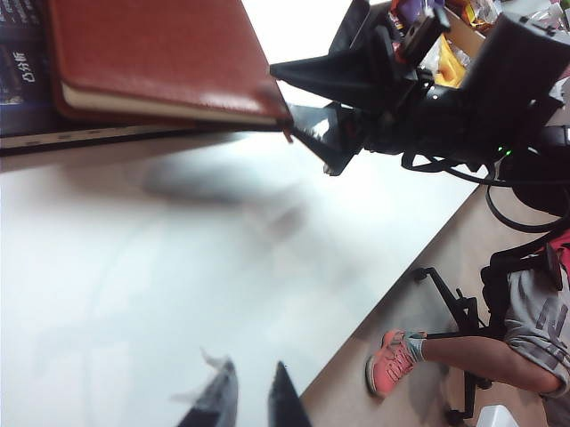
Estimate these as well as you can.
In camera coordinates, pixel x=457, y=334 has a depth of 149.6 centimetres.
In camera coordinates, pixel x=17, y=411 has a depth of 19.7 centimetres.
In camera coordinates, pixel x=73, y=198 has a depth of 25.4 centimetres.
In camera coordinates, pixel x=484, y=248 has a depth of 248.4 centimetres.
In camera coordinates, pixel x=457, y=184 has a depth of 71.1 centimetres.
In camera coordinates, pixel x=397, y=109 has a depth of 29.2 centimetres.
